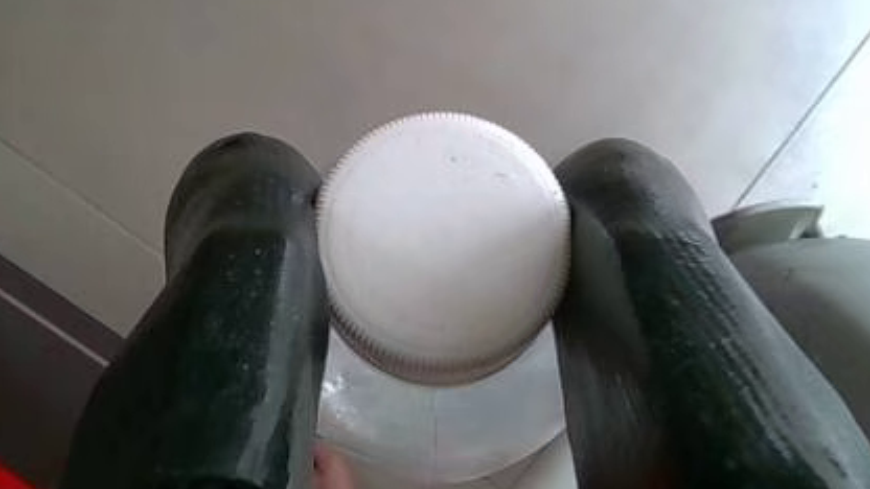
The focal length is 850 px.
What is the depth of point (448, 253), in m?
0.085
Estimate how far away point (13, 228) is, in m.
0.741
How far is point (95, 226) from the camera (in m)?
0.725
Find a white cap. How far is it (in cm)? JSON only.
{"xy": [442, 212], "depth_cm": 8.5}
